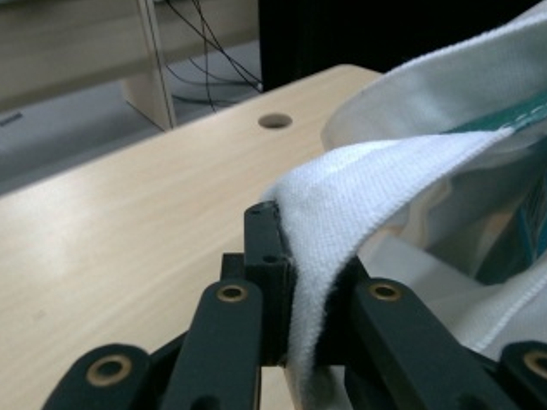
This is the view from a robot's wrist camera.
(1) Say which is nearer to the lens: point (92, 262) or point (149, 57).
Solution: point (92, 262)
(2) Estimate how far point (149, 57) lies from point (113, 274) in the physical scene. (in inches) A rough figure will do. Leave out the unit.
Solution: 59
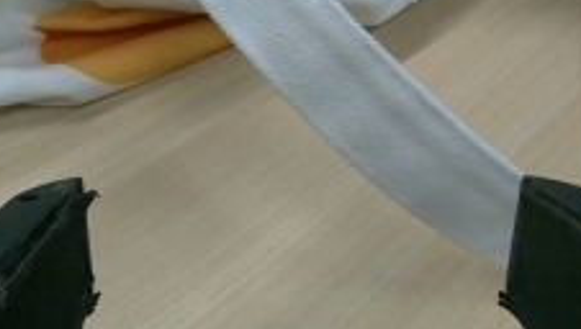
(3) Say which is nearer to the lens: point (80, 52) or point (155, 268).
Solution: point (155, 268)
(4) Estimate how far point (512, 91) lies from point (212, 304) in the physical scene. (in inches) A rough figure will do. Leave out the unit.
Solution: 6
